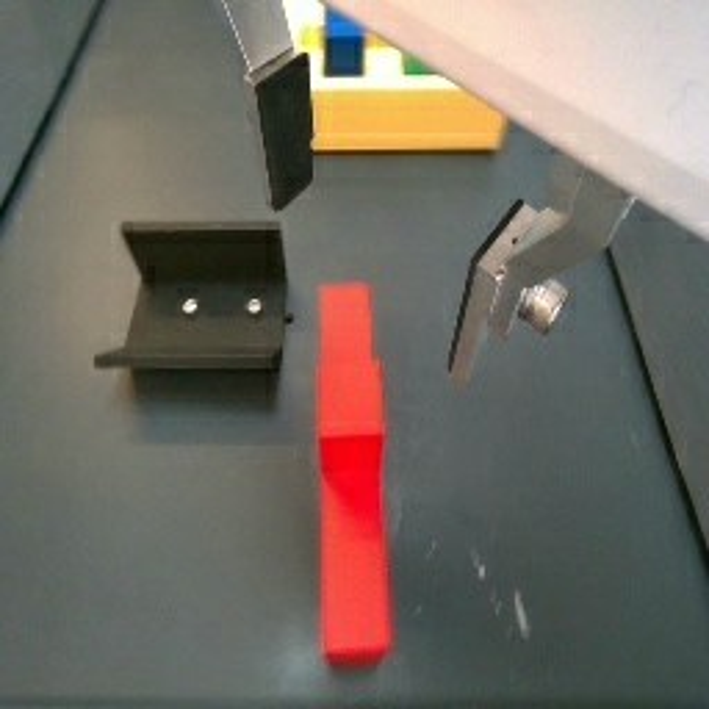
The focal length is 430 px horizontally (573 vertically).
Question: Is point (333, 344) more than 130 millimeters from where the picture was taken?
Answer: Yes

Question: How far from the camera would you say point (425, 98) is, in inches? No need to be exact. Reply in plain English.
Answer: The distance from the camera to point (425, 98) is 15 inches.

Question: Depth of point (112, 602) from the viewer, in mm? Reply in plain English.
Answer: Seen from the camera, point (112, 602) lies at a depth of 259 millimeters.

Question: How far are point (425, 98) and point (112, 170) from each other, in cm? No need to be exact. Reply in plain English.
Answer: The direct distance between point (425, 98) and point (112, 170) works out to 30 centimeters.

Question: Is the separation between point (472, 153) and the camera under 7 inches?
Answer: No

